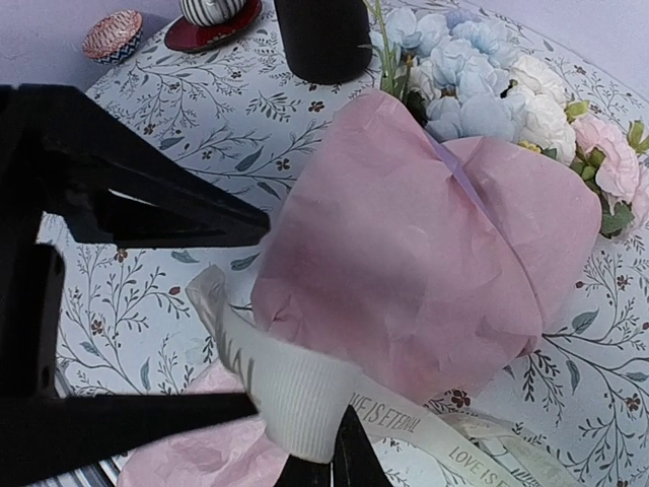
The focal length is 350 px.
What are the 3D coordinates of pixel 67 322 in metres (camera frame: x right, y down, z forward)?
(-0.265, 0.083, 0.279)

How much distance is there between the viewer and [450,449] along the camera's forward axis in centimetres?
19.6

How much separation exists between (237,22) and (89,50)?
0.873 ft

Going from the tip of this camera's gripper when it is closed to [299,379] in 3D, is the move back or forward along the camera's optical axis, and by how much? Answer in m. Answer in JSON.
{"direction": "back", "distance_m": 0.024}

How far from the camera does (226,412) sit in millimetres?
75

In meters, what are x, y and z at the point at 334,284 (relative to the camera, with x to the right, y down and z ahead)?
(0.004, 0.022, 0.175)

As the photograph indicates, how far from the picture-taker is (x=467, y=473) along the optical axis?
19.2 cm

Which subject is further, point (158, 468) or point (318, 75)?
point (318, 75)

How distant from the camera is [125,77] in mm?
434

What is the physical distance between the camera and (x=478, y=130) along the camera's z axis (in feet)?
0.561

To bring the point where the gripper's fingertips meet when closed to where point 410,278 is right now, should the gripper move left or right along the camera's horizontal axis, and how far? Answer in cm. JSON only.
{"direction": "right", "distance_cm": 3.6}

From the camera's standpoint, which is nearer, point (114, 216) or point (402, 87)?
point (114, 216)

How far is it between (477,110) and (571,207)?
0.076m

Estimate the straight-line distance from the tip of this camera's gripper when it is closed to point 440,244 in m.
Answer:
0.089

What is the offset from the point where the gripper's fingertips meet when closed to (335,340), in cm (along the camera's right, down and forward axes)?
(0.3, 0.0, 8.5)

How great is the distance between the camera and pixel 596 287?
0.752ft

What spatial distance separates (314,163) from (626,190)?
225 mm

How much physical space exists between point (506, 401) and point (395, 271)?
0.506ft

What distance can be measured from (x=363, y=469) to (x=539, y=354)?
0.735 ft

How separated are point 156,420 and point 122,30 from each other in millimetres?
615

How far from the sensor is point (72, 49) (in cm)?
42.1

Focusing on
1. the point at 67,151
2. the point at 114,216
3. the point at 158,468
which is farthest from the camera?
the point at 158,468

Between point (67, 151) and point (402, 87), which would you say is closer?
point (67, 151)

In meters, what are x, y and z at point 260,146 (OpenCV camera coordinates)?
(-0.065, -0.093, 0.329)

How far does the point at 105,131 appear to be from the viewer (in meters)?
0.075

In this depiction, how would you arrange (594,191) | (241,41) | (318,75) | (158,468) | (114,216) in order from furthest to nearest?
(241,41) > (318,75) > (594,191) > (158,468) > (114,216)

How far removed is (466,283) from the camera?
0.505ft
